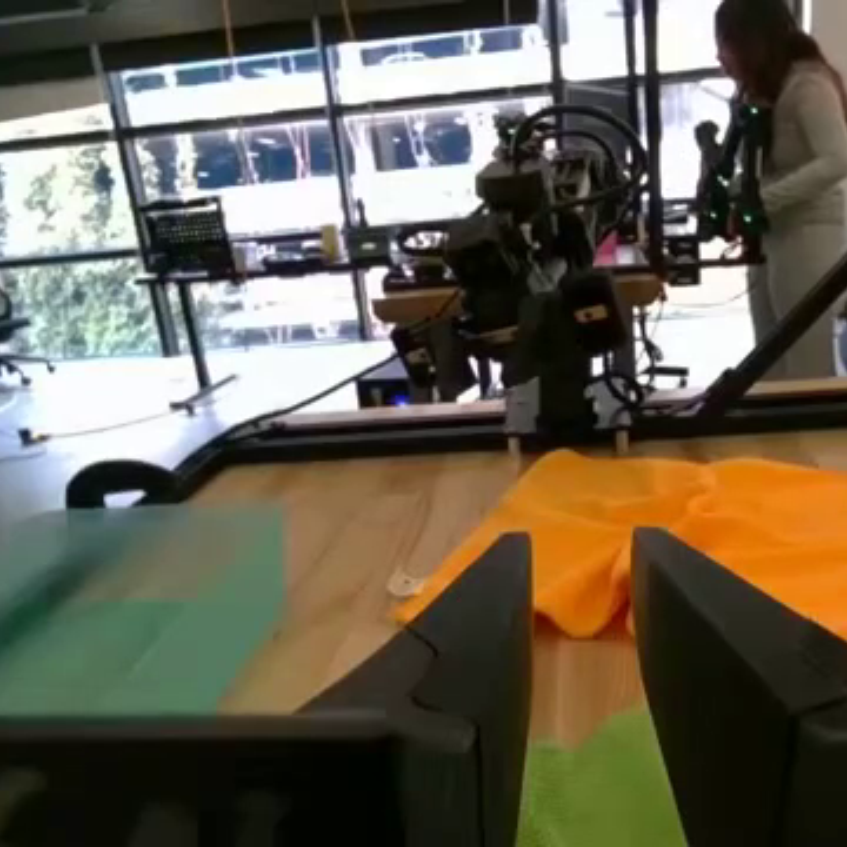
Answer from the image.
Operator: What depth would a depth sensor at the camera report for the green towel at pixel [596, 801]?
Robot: 12.4 inches.
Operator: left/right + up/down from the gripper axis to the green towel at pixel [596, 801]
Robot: 1.1 inches right, 7.7 inches down.
